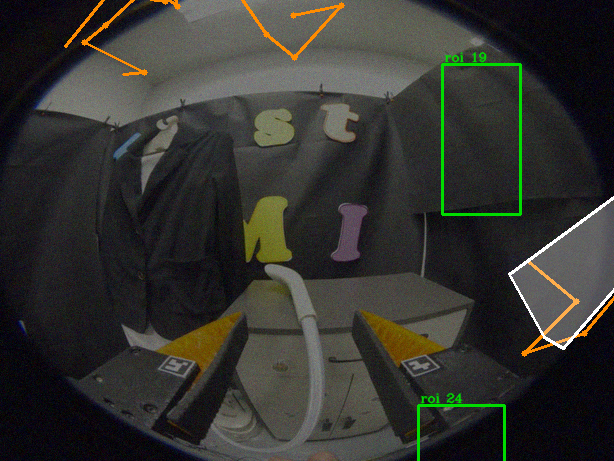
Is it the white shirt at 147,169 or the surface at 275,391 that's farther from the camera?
white shirt at 147,169
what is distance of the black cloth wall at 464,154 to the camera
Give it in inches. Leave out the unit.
22.0
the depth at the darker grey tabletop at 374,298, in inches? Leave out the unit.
16.9
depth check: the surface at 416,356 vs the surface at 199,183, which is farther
surface at 199,183
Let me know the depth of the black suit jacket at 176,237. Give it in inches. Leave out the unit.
15.8
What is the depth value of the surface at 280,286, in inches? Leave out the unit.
21.9
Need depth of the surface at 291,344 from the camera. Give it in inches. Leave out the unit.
12.2
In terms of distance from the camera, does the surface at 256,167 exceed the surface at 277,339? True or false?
true
